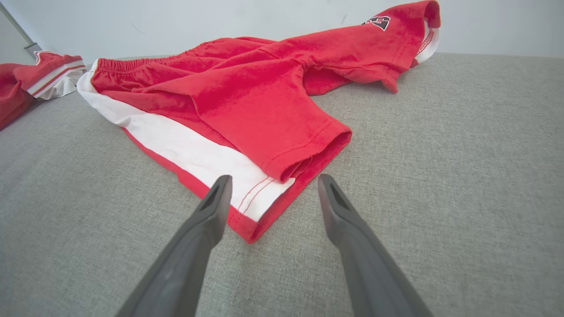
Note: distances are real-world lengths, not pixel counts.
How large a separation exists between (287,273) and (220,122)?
0.133 metres

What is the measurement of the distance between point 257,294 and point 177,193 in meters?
0.094

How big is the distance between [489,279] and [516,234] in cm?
3.3

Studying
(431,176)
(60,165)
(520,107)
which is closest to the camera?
(431,176)

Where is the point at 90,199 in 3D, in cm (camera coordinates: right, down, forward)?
(-16.0, 3.5, 17.6)

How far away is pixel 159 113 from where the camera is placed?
217 millimetres

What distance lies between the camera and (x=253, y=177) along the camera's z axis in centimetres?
15.0

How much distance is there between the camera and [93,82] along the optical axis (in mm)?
226

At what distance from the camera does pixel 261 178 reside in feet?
0.483

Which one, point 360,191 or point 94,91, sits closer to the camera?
point 360,191

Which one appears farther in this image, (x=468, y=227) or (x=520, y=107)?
(x=520, y=107)

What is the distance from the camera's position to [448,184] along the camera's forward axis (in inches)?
5.43

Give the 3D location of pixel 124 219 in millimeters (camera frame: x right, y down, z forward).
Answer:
(-117, 46, 159)

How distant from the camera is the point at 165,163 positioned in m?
0.180

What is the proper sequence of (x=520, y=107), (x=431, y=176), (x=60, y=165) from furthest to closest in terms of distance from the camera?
(x=60, y=165) > (x=520, y=107) > (x=431, y=176)

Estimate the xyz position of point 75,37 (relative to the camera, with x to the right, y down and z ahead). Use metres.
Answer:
(-0.690, -0.403, 0.688)

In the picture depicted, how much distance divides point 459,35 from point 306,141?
438 mm

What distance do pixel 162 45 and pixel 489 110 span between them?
0.723 metres

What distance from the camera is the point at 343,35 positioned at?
0.681 feet

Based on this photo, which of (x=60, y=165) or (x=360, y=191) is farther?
(x=60, y=165)

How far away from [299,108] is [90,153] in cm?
21.2

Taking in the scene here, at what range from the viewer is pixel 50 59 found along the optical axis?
324mm

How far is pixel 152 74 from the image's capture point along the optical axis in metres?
0.238
